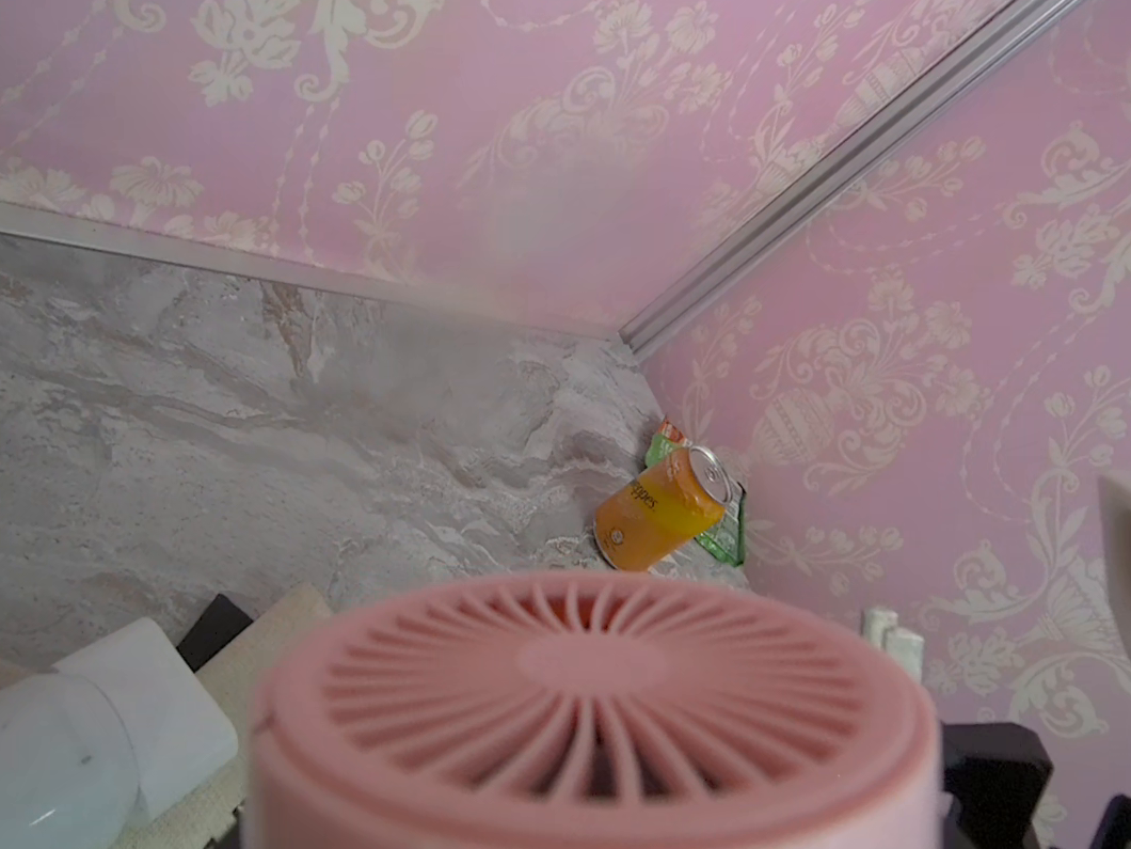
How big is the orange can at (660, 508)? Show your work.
True size: about 12.2 cm
Opposite edges: (600, 550), (721, 468)
Size in the image = sqrt((721 - 600)^2 + (550 - 468)^2) = 146 px
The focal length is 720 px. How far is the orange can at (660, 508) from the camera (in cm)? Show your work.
Distance from the camera = focal length * true size / size in the image = 720 * 12.2 / 146 = 60.2 cm
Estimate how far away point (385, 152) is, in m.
0.521
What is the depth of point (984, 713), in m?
0.715
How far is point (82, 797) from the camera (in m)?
0.239
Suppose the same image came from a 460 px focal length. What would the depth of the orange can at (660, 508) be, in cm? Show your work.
Distance from the camera = focal length * true size / size in the image = 460 * 12.2 / 146 = 38.4 cm
